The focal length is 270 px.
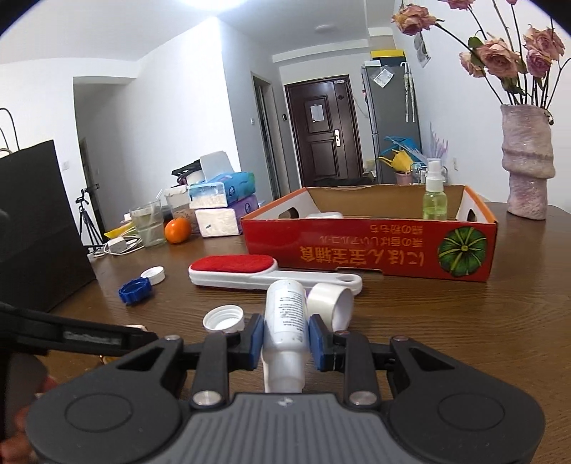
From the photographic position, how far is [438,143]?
1.840 metres

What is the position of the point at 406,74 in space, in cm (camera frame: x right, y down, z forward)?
(133.0, -203.9, 220.3)

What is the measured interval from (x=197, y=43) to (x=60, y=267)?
3.152m

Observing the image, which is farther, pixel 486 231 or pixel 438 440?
pixel 486 231

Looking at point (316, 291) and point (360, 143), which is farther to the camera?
point (360, 143)

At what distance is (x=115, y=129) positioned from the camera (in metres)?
2.948

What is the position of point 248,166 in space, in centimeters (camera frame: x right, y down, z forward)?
(-44.3, -107.4, 297.2)

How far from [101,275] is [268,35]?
13.230ft

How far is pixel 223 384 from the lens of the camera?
6.2 centimetres

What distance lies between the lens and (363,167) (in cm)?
443.2

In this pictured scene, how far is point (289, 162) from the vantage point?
14.342ft

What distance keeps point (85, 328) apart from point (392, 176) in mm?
3096

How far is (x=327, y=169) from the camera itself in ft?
15.269

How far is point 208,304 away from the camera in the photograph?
1.023 ft

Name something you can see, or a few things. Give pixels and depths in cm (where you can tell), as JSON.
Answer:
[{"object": "vase", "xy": [527, 164]}, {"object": "red lint brush", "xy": [249, 272], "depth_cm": 31.4}, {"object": "spray bottle", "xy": [434, 194], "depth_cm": 28.1}, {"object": "white cap", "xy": [224, 317], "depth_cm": 25.3}, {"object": "white tube bottle", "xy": [285, 317], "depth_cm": 13.2}, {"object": "white tape roll", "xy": [330, 300], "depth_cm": 20.4}]

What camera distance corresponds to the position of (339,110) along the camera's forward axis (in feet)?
13.514

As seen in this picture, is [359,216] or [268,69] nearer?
[359,216]

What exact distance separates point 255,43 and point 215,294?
4.324 meters
